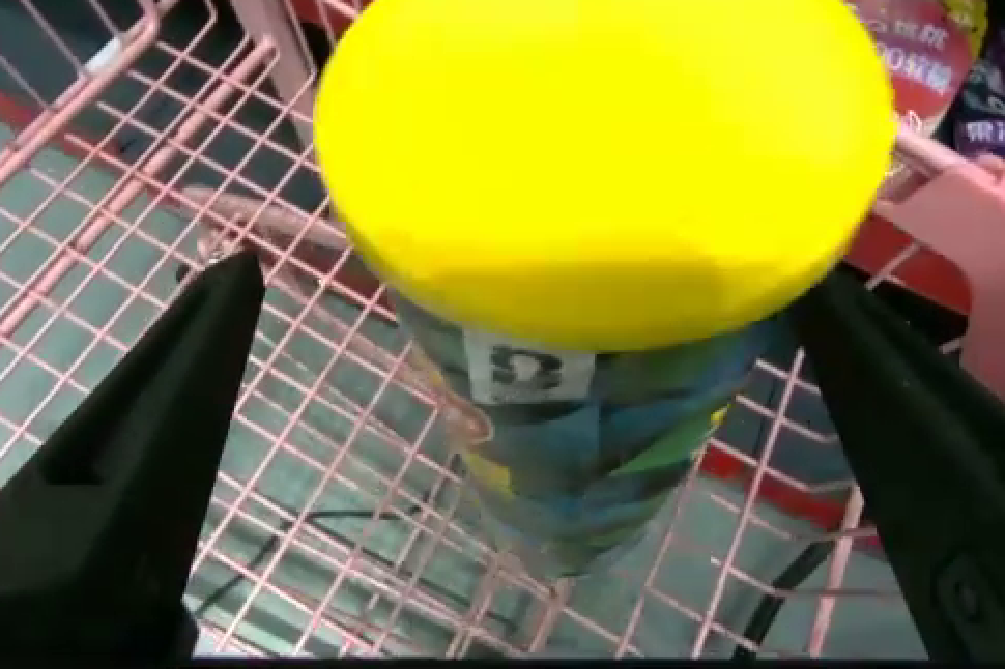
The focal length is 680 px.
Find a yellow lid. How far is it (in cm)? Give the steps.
Position in the image: (606, 112)
Endpoints: (316, 137), (892, 137)
Apparent size = 892 - 316 = 576 px
Physical size ≈ 6.7 cm
Distance from the camera = focal length · physical size / apparent size = 680 · 6.7 / 576 = 7.9 cm
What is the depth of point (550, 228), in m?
0.072
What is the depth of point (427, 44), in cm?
8.4
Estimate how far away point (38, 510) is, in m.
0.074
